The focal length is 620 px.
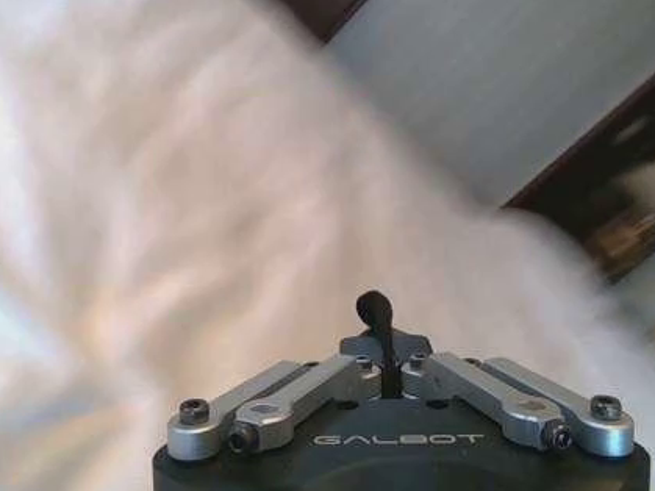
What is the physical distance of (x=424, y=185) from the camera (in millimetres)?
1395

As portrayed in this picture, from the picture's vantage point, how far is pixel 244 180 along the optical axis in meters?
0.650

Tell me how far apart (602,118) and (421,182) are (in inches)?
106.15

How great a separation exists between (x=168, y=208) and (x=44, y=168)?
4.07 inches

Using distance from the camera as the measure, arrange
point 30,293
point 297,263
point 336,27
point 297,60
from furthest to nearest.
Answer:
point 336,27, point 297,60, point 297,263, point 30,293

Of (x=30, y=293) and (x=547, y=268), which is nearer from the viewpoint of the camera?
(x=30, y=293)

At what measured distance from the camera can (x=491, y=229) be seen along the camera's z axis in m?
1.619

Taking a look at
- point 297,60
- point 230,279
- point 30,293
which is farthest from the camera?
point 297,60

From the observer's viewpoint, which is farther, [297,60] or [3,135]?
[297,60]

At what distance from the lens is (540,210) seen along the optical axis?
12.064 ft

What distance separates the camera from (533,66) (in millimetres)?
3450

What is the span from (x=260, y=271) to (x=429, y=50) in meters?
3.134

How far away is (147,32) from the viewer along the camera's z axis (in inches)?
30.32

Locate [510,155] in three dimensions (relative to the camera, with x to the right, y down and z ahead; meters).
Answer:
(1.119, -0.550, 3.711)

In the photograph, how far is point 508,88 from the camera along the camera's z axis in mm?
3508

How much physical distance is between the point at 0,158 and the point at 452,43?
330.1 cm

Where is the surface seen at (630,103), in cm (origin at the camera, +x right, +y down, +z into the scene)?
(175.1, -81.5, 344.9)

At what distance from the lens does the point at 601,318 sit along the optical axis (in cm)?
128.1

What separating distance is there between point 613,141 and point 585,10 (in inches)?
30.20

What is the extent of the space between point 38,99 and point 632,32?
366.6cm

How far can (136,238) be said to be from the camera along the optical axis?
1.458 feet

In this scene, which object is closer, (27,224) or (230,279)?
(27,224)

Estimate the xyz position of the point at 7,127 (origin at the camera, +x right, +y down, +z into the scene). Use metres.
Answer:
(-0.215, -0.080, 0.416)
